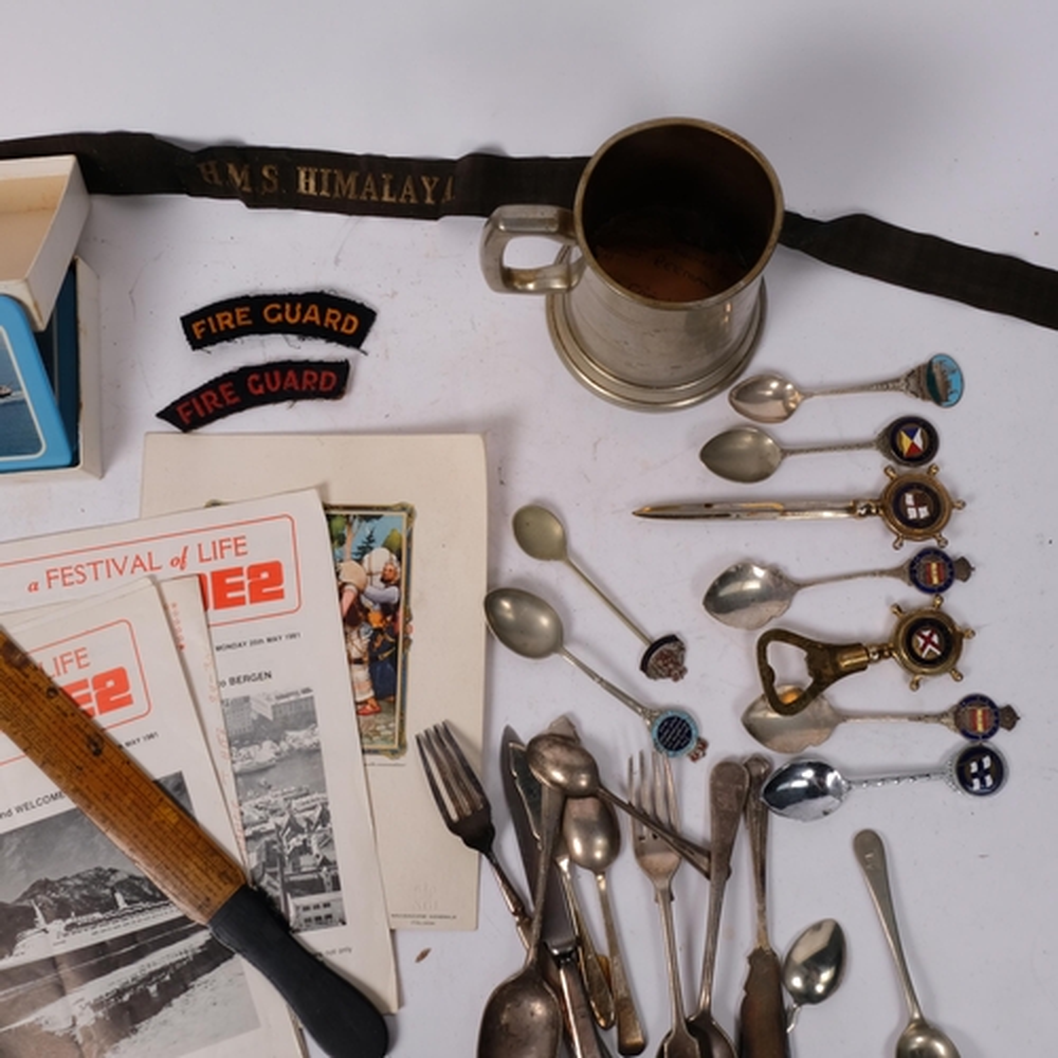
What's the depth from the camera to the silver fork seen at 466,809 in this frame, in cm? Approx. 65.8 cm
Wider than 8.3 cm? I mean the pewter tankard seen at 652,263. Yes
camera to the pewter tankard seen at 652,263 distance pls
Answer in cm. Approx. 65.4 cm
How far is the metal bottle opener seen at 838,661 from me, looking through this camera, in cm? Approx. 66.1 cm
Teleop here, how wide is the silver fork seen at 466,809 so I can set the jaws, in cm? Approx. 1.9 cm
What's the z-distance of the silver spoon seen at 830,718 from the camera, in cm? Approx. 66.6 cm
